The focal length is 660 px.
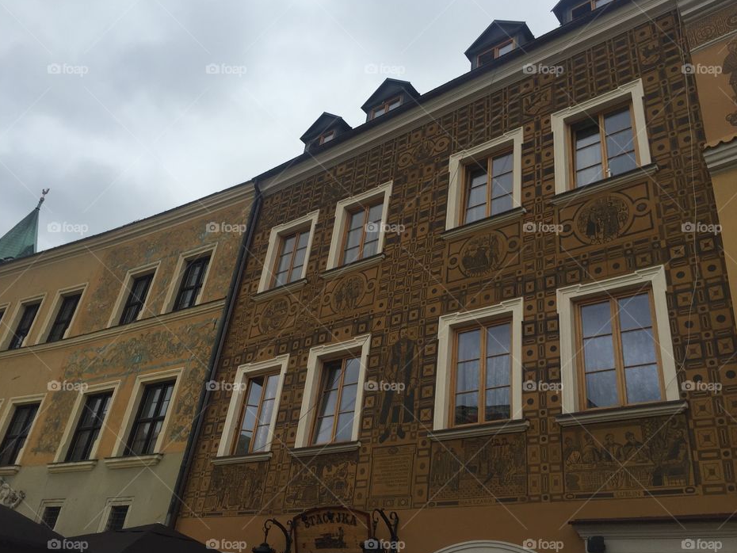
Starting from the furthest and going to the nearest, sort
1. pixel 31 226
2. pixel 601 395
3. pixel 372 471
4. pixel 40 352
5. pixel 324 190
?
pixel 31 226, pixel 40 352, pixel 324 190, pixel 372 471, pixel 601 395

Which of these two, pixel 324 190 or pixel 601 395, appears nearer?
pixel 601 395

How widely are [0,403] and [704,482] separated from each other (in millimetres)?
16219

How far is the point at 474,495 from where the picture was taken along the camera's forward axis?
26.8 ft

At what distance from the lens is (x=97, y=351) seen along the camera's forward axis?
51.5ft

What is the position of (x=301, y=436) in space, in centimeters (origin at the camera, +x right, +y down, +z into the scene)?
(-107, 256, 1054)

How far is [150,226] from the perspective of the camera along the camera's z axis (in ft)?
56.9

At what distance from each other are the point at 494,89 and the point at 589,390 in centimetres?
605

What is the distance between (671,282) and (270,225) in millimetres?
8871

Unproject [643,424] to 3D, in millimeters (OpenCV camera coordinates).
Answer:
(3035, 1629, 7242)

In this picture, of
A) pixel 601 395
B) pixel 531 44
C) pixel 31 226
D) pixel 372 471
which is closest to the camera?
pixel 601 395

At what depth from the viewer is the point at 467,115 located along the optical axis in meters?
11.9

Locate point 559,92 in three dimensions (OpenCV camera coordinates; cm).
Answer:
(311, -299, 1068)

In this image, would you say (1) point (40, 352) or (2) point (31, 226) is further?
(2) point (31, 226)

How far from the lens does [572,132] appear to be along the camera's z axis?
33.8 feet

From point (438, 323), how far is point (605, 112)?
4094 mm

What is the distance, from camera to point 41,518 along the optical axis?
13.6 meters

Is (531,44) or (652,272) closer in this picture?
(652,272)

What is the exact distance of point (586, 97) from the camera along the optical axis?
10230 millimetres

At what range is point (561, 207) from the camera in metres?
9.46

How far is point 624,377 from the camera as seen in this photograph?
7.75 meters

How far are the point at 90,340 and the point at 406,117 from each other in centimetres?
940

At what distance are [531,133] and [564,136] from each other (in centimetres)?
66
